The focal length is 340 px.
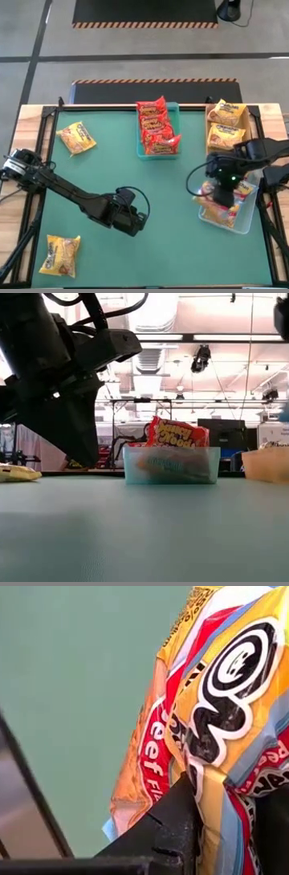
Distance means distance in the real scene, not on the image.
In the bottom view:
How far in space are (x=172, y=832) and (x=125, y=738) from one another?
0.243 meters

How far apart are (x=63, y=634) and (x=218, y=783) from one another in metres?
0.278

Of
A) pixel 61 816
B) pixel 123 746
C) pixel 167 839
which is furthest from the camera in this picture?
pixel 61 816

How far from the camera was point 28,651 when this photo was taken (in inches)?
13.73

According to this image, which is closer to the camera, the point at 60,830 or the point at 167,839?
the point at 167,839

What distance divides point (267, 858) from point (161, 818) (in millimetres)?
32

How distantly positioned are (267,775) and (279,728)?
11 mm

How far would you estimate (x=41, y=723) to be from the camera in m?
0.364

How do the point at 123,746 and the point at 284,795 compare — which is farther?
the point at 123,746

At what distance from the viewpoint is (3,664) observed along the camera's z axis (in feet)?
1.221

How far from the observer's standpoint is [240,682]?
3.01 inches

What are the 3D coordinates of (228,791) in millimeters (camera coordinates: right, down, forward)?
(19, 14, 75)

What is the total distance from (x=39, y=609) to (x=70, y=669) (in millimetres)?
61

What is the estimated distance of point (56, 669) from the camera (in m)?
0.335

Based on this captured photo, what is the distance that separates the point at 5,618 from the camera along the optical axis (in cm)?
35.5

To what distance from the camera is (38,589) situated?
323mm

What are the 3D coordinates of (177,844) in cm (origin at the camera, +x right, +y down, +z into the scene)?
(0.6, 2.1, 6.3)

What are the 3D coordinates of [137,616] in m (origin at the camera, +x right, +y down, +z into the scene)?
(-0.004, -0.090, 0.274)

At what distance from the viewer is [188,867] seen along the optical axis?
0.069 m

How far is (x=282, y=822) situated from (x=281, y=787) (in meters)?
0.013

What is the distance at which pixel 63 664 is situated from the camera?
1.079 ft

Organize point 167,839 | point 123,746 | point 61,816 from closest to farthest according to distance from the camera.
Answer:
point 167,839 < point 123,746 < point 61,816

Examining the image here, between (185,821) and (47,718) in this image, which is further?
(47,718)
